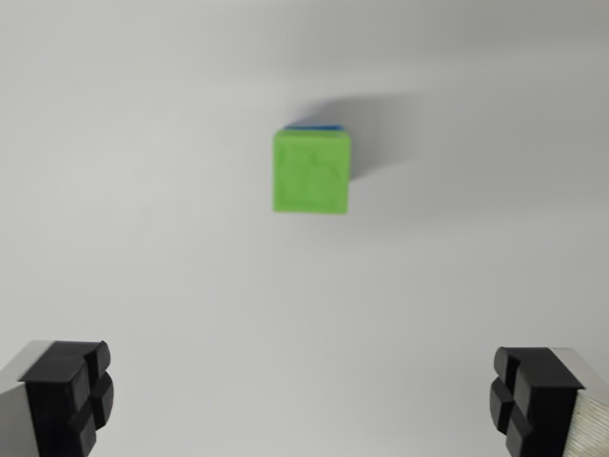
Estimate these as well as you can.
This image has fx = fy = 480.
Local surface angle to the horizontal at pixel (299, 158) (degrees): 1
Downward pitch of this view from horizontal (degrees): 73
